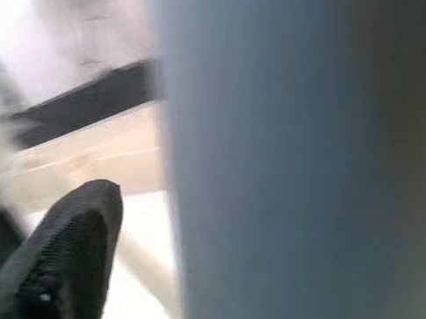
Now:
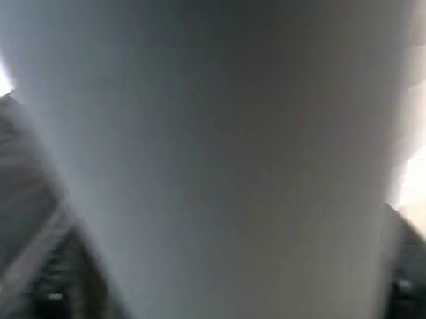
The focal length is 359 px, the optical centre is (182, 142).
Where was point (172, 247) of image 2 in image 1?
out of view
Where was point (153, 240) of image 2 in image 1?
out of view
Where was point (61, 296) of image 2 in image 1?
on the gripper
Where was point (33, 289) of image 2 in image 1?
on the gripper
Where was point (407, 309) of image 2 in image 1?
out of view
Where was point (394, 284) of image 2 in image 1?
out of view
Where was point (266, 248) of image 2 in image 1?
out of view
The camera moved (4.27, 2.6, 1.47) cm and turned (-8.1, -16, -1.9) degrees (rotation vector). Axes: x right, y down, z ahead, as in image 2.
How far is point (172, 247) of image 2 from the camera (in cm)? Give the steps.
Match in image 1: out of view, so can't triangulate
Depth ≈ 6.3 cm
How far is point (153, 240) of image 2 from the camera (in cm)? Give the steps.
Match in image 1: out of view, so can't triangulate
Depth ≈ 6.3 cm
